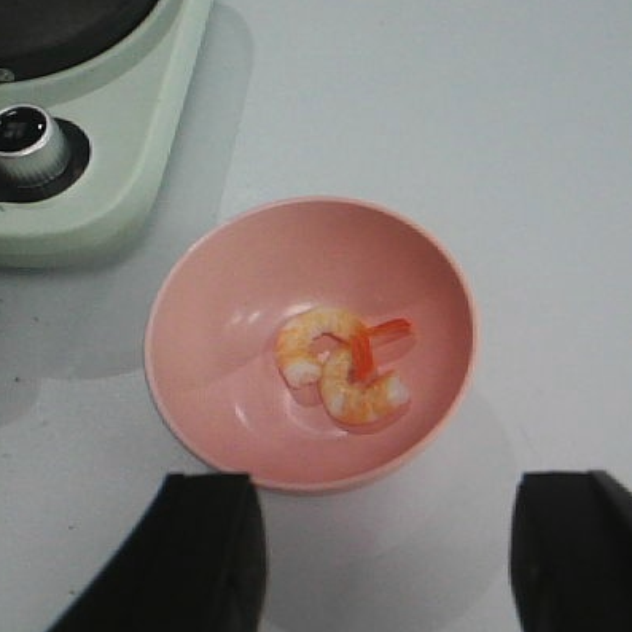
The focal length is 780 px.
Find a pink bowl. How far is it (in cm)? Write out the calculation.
Location: (215, 373)
Endpoints: (163, 288), (458, 399)
Apparent span = √((458 - 163)² + (399 - 288)²) = 315 px
Real span ≈ 13.4 cm
Distance from the camera = focal length × real span / apparent span = 780 × 13.4 / 315 = 33.2 cm
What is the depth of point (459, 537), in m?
0.331
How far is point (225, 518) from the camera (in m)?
0.098
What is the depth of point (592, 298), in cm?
39.0
